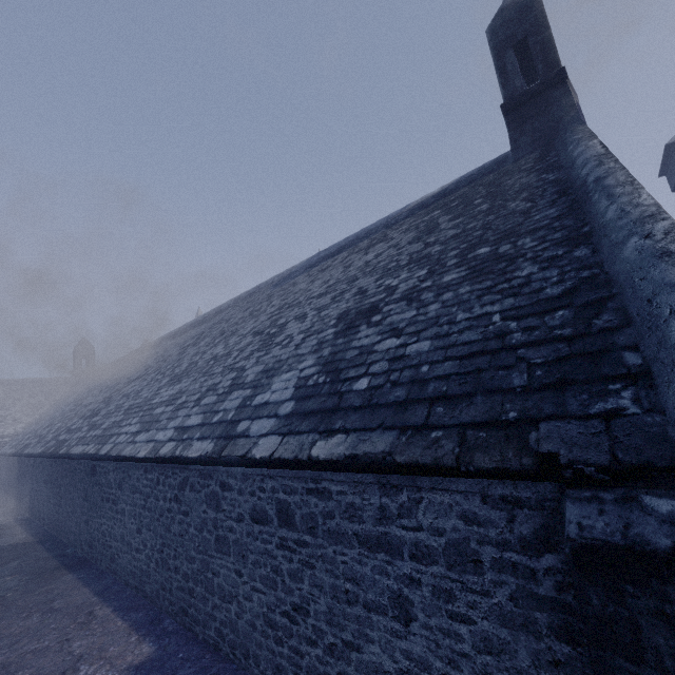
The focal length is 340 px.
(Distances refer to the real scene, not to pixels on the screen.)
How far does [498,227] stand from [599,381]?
148 inches

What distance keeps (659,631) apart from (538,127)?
8.96 m

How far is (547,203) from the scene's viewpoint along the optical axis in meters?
5.20

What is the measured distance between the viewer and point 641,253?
2930 millimetres

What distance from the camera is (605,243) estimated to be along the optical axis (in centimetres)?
355

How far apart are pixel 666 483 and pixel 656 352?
910mm

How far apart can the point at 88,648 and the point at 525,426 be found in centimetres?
775

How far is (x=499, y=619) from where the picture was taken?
2.59 m

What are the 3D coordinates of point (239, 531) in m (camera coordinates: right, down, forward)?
(-1.40, 2.78, 4.84)

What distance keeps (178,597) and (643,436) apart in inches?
286

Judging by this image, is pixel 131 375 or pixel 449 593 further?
pixel 131 375

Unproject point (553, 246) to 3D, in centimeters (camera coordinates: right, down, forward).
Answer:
(270, -114, 423)

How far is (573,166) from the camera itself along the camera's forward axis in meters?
5.47

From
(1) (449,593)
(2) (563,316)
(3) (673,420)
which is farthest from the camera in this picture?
(2) (563,316)

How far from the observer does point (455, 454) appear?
271 cm

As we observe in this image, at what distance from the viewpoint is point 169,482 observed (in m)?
6.39

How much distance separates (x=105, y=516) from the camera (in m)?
8.67

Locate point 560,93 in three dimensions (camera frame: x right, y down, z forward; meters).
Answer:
(4.84, -5.30, 7.32)

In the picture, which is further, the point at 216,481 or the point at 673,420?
the point at 216,481

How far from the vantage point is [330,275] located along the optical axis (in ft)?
30.3

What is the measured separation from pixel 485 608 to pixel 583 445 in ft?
5.10

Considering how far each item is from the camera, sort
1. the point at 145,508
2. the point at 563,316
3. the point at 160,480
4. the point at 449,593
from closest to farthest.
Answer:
1. the point at 449,593
2. the point at 563,316
3. the point at 160,480
4. the point at 145,508

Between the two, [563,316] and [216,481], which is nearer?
[563,316]
